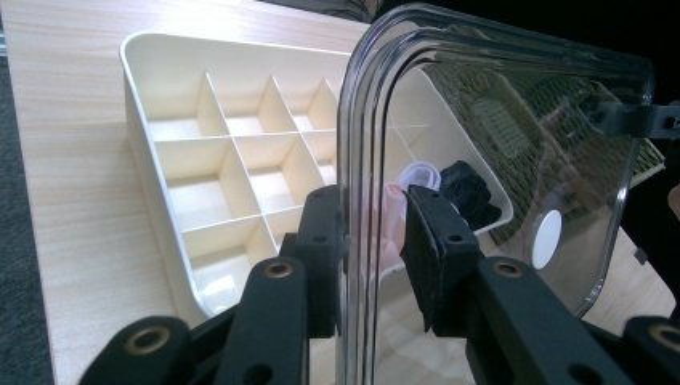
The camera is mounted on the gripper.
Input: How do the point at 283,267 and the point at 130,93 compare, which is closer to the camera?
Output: the point at 283,267
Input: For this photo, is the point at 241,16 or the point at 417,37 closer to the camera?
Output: the point at 417,37
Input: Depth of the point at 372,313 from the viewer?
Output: 8.8 centimetres
